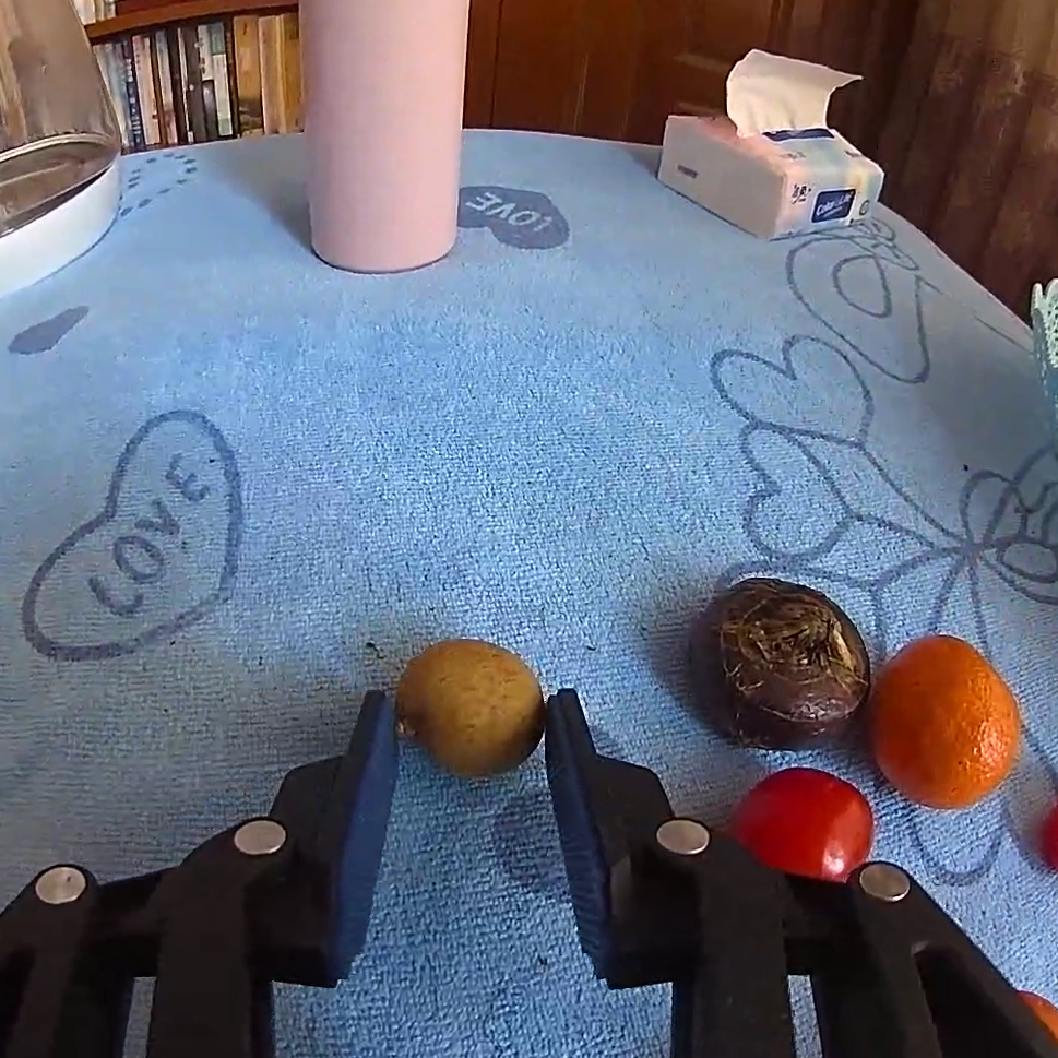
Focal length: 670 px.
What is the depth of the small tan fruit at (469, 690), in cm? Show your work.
True size ≈ 2.6 cm
Opposite edges: (469, 639), (469, 777)
Apparent size = 777 - 639 = 138 px
Distance from the camera = focal length · true size / apparent size = 670 · 2.6 / 138 = 12.6 cm
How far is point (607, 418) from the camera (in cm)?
20.2
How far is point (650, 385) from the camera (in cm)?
21.5
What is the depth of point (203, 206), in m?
0.297
